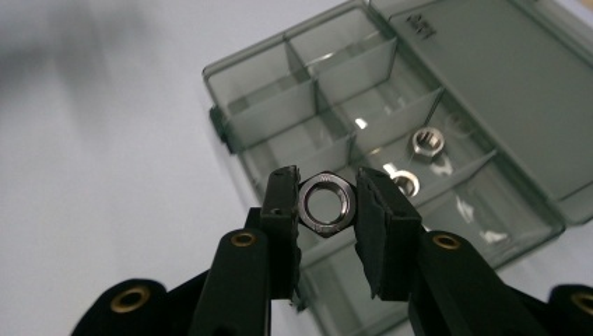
In this picture, how far from the camera is the spot at (28, 104), in cm? Spell it out.
Twenty-nine centimetres.
How far is the spot at (48, 62) located from the spot at (65, 55), in cm? Spell it out.
Two centimetres.
How far away does the spot at (58, 104) sit from the point where this was shot, in cm? Spell it out.
Twenty-eight centimetres.
Which one is more distant from the lens: the spot at (65, 55) or the spot at (355, 49)?
The spot at (65, 55).
